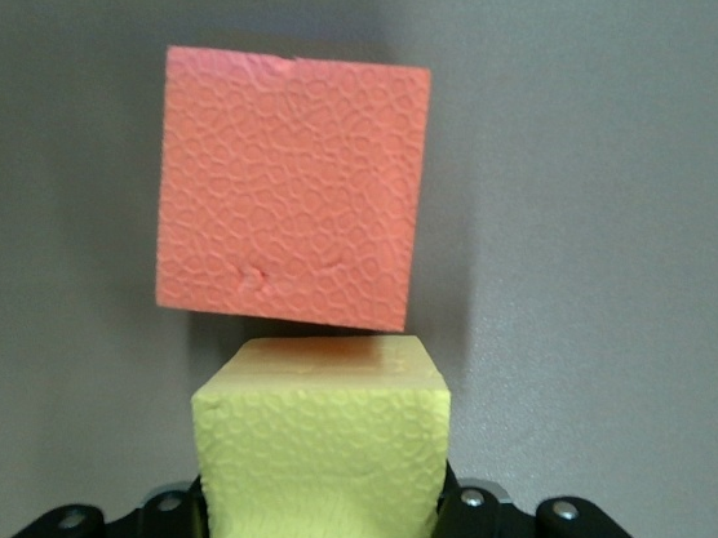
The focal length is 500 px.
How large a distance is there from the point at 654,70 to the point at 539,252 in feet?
0.230

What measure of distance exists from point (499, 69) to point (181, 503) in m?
0.157

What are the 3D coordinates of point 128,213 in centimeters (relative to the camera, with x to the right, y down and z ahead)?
(-8.1, -1.9, 17.6)

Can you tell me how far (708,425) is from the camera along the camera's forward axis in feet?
0.572

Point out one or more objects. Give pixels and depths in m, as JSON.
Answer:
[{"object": "orange block", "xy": [291, 187], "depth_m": 0.111}, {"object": "yellow block", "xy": [322, 458], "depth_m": 0.109}]

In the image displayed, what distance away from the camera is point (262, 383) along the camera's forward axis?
0.110m

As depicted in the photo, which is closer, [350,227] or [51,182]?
[350,227]

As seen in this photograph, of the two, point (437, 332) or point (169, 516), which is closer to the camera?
point (169, 516)

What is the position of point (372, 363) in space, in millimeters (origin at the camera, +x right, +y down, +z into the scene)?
(4, 25, 131)

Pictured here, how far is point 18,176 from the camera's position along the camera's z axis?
0.176 m

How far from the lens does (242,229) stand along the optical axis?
11.2 cm

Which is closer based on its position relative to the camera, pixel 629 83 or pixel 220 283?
pixel 220 283

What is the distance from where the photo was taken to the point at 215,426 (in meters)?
0.108

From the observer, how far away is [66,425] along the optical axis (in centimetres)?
18.5

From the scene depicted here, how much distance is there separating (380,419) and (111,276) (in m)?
0.120

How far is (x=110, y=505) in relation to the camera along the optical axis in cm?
18.8

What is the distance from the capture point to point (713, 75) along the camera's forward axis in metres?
0.161
